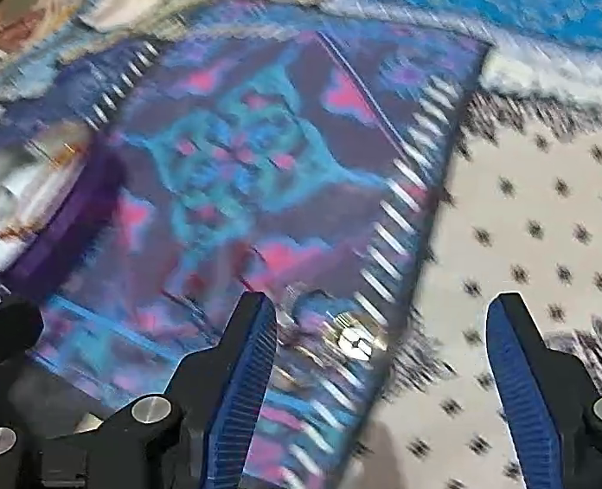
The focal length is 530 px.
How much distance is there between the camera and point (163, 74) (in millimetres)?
314

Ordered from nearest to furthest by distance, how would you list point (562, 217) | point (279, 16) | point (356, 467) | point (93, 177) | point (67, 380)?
point (356, 467)
point (562, 217)
point (67, 380)
point (93, 177)
point (279, 16)

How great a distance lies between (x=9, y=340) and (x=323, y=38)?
229mm

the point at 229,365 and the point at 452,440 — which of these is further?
the point at 452,440

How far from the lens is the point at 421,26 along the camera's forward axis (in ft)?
0.98

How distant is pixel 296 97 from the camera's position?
0.874 ft

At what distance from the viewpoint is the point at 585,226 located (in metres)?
0.20

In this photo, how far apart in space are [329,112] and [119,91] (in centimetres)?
14.9

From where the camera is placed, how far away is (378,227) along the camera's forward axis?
8.93 inches

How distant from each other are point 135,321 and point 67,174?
0.09 metres

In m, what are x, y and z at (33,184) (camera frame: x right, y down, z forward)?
(-0.154, -0.029, 0.278)

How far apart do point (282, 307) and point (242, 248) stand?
0.03m

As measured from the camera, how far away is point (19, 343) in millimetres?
168

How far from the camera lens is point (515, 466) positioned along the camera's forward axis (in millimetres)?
173

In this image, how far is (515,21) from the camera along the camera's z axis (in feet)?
1.11

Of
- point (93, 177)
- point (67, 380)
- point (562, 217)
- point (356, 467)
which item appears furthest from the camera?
point (93, 177)

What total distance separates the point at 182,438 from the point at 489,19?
1.157ft

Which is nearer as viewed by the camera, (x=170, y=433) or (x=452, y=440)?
(x=170, y=433)

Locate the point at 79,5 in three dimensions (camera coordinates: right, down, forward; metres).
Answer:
(-0.274, -0.271, 0.553)

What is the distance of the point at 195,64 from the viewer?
30.8cm

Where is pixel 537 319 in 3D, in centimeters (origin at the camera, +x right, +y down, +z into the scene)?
(9.3, 3.2, 19.9)

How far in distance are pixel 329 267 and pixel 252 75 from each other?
12.3 cm

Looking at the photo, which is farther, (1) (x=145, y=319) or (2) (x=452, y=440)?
(1) (x=145, y=319)
